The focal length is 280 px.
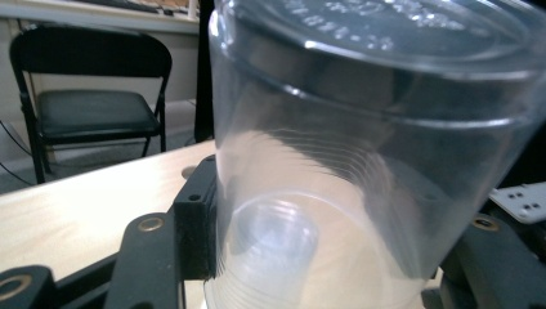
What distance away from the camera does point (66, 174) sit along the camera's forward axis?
4.206 ft

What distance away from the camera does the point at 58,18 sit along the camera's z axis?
43.31 inches

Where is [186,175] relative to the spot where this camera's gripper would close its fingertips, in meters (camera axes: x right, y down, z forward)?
(-0.159, 0.028, 0.365)

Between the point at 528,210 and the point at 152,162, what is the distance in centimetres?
50.6

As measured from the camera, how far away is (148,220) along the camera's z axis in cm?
7.1

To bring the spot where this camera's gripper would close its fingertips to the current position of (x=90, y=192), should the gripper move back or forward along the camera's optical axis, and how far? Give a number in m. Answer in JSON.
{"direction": "forward", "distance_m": 0.283}

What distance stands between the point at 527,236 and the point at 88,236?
469 millimetres

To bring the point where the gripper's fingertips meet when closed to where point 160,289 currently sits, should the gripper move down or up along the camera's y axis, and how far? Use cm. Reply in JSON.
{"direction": "down", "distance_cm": 1.8}

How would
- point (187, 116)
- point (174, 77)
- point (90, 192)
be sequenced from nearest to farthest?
point (90, 192) → point (174, 77) → point (187, 116)

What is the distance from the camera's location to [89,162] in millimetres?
1385

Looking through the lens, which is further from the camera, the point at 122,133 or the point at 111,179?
the point at 122,133

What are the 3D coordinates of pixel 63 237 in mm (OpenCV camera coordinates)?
(-246, 97, 325)

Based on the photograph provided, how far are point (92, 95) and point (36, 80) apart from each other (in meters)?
0.24

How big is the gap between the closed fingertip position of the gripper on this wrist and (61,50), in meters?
0.99

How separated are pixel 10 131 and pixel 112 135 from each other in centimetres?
50.3

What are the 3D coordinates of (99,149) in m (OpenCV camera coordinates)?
(-0.929, -0.026, 1.487)

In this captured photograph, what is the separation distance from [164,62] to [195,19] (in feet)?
2.26

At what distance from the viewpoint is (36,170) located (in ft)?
3.22

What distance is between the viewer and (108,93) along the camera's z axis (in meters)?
1.22

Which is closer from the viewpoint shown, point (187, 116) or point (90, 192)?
point (90, 192)

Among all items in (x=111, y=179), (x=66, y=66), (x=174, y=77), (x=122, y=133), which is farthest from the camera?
(x=174, y=77)

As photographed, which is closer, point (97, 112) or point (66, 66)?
point (66, 66)

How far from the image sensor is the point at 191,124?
6.324 feet

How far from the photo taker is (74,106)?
3.470 ft

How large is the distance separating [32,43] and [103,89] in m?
0.57

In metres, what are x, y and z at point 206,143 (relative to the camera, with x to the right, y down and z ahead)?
(-0.141, -0.024, 0.592)

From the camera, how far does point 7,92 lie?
1.08 m
